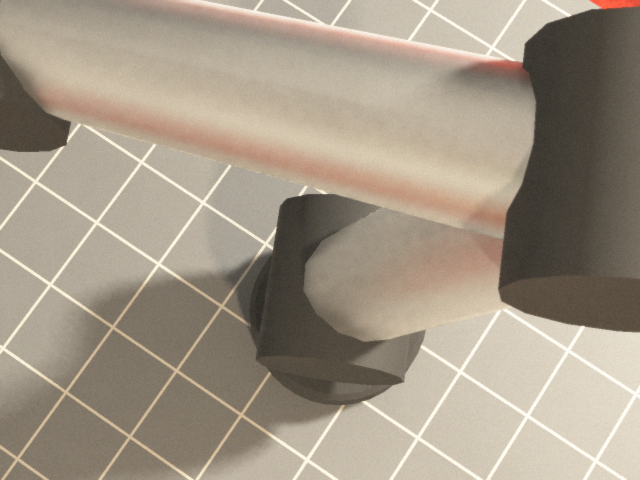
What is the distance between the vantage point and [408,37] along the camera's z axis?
883mm

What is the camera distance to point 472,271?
51.4 centimetres

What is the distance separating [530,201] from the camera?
0.425 m

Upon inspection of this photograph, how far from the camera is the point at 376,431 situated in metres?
0.810

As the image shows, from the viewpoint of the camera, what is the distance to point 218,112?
50.5 cm

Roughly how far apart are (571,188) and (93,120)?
0.252 metres

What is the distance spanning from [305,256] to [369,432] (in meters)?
0.171

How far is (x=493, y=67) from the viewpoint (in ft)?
1.504

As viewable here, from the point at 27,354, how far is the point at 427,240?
1.285 feet

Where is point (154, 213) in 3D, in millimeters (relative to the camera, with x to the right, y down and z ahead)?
(-121, -19, 848)

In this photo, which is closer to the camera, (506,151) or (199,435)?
(506,151)

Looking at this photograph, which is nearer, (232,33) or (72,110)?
(232,33)

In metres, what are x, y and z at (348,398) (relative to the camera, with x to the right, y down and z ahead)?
(0.019, 0.107, 0.784)

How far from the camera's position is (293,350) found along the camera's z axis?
68.7 centimetres

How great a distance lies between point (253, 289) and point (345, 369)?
12.3 cm

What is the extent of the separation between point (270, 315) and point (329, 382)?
9.7 centimetres

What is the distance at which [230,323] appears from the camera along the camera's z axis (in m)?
0.828

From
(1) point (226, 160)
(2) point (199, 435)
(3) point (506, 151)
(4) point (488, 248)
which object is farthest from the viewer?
(2) point (199, 435)

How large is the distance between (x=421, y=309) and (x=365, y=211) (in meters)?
0.134

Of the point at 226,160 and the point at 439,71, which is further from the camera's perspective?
the point at 226,160

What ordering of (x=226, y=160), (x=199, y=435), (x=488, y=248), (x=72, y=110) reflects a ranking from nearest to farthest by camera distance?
(x=488, y=248), (x=226, y=160), (x=72, y=110), (x=199, y=435)

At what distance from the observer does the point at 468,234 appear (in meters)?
0.503

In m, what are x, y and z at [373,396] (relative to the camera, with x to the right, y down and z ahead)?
(0.037, 0.108, 0.804)
